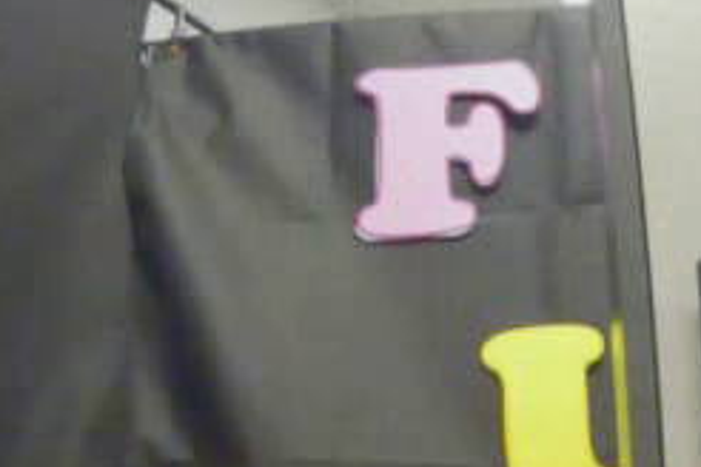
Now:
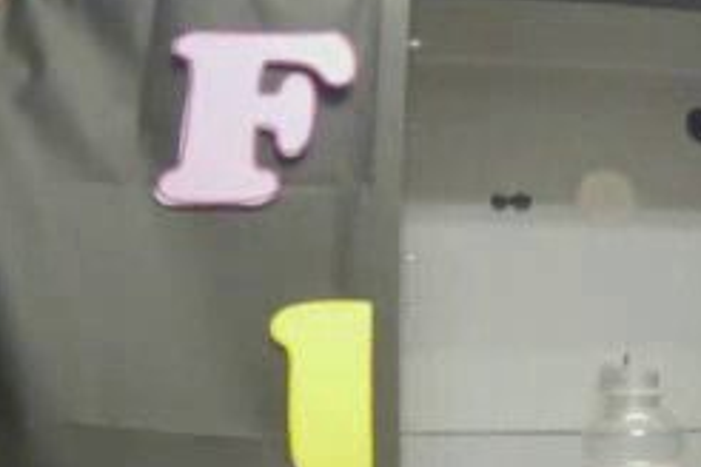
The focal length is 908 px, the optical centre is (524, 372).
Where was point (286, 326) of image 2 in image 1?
[498, 352]
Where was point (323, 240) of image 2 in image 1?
[528, 266]
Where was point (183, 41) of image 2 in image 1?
[366, 78]
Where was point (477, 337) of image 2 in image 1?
out of view
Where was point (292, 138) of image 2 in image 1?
[484, 167]
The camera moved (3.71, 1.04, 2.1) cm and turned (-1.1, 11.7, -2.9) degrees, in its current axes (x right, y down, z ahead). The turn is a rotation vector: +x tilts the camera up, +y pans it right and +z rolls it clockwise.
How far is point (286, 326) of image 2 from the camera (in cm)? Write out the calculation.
Same point in image 1: (498, 352)
Lens distortion: too large to triangulate
Depth by eye ~ 112.5 cm
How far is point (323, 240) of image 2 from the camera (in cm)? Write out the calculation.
Same point in image 1: (528, 266)
Lens distortion: too large to triangulate
Depth by eye ~ 122.2 cm
